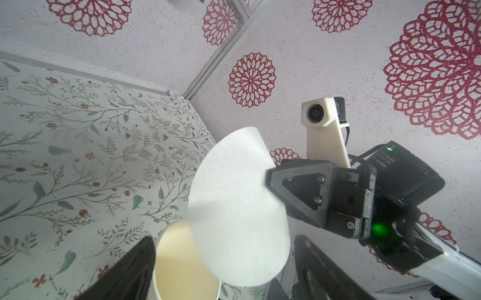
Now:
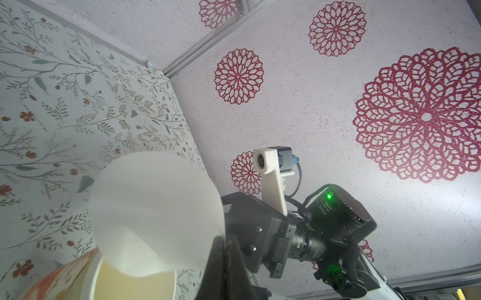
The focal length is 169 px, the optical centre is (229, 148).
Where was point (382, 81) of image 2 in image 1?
[410, 37]
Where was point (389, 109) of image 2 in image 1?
[428, 65]
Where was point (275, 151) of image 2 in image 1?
moved
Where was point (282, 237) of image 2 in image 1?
moved
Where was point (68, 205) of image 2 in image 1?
[127, 220]
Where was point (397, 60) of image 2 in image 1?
[422, 9]
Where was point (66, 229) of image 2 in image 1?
[128, 240]
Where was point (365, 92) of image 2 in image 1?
[392, 55]
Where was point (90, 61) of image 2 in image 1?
[125, 103]
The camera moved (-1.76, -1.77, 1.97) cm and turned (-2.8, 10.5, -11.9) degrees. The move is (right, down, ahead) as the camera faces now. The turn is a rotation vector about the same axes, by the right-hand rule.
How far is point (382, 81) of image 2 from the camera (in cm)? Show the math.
Same point in image 1: (410, 37)
Lens distortion: small, but non-square pixels can throw off triangulation
Depth by eye ≈ 55.3 cm
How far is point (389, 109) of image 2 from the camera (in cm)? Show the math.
Same point in image 1: (428, 65)
Lens distortion: small
With the camera's turn undone = (428, 65) rotated by (2.8, -10.5, 11.9) degrees = (380, 104)
Parallax in x = 380 - 389 = -9 px, too small to triangulate
Depth by eye ≈ 55.1 cm
